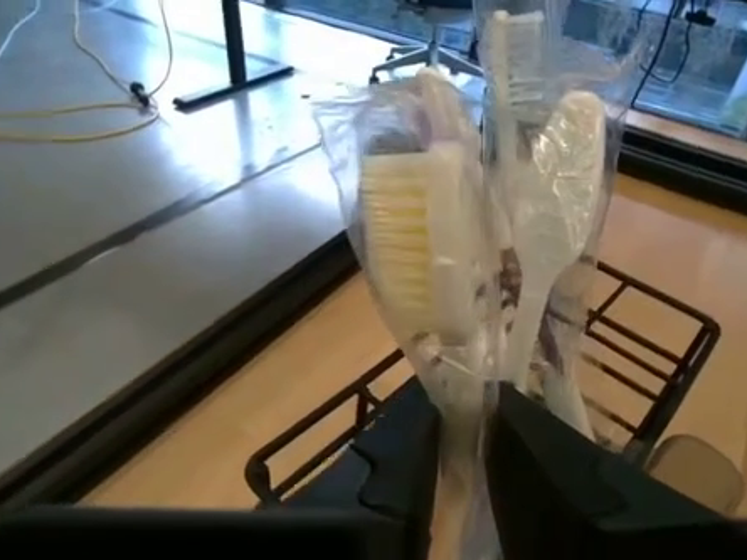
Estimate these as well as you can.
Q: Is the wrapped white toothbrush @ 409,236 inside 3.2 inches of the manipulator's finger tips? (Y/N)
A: Y
